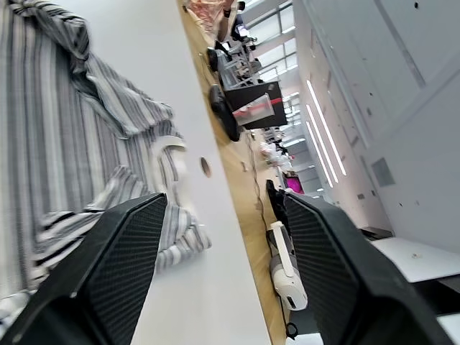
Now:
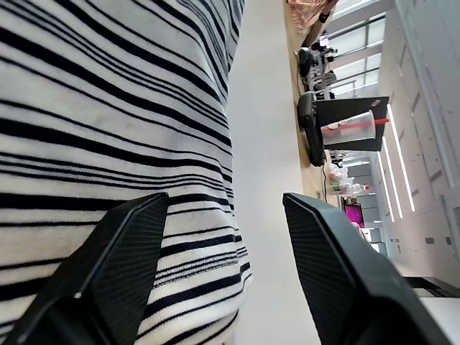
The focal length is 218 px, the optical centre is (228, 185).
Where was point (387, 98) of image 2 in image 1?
[278, 82]
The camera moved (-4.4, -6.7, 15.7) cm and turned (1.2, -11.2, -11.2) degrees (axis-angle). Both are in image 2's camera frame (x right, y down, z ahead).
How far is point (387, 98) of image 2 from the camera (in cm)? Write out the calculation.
Match in image 1: (278, 82)
Lens distortion: small
With the camera's turn undone = (278, 82) rotated by (-1.2, 11.2, 11.2) degrees = (345, 97)
Disparity in x = 345 - 387 = -42 px
Pixels from centre = 345 - 228 = 117 px
Depth = (focal length * move right - pixels from centre * move ahead) / disparity = (218 * (-4.4) - 117 * 15.7) / (-42) = (-959.2 - 1836.9) / (-42) = -2796.1 / (-42) = 66.6 cm
